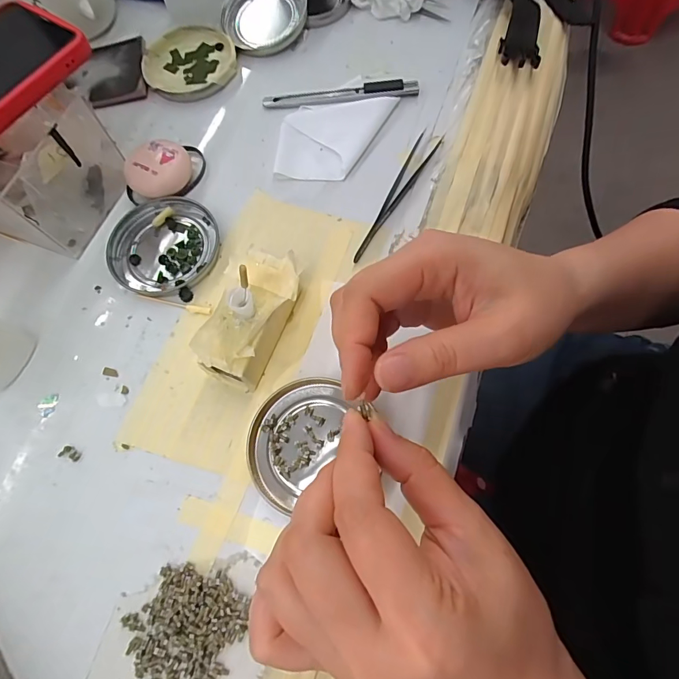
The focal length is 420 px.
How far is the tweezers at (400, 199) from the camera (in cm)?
30.7
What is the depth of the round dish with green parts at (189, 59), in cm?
36.7
